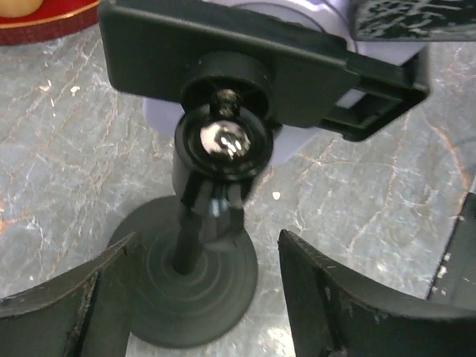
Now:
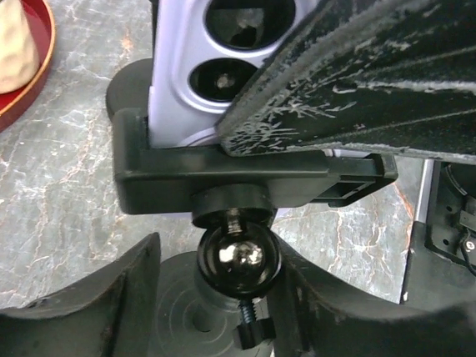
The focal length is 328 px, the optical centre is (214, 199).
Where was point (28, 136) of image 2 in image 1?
hidden
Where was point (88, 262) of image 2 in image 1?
[149, 157]
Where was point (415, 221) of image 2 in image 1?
[469, 192]
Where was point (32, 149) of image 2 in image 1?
hidden
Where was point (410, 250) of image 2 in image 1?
[459, 217]
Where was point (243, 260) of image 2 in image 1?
moved
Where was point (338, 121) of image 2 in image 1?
moved
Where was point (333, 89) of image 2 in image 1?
out of view
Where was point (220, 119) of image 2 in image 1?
out of view
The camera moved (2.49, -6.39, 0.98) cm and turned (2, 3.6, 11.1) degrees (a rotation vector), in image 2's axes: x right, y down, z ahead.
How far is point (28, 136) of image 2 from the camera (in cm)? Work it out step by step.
In image 1: hidden, so can't triangulate
Depth by eye ≈ 30.9 cm
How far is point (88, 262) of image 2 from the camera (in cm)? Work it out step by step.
In image 1: (149, 157)
Lens distortion: small
Corrected for the turn = (149, 157) rotated by (-2, -3.6, -11.1) degrees = (122, 183)
Shift in y = 183 − 262 = -79 px
Pixels from centre = 183 − 199 = -16 px
Depth = (focal length × move down − pixels from centre × move ahead) / shift = (328 × (-6.39) − (-16) × 0.98) / (-79) = (-2095.92 − (-15.68)) / (-79) = -2080.24 / (-79) = 26.3 cm
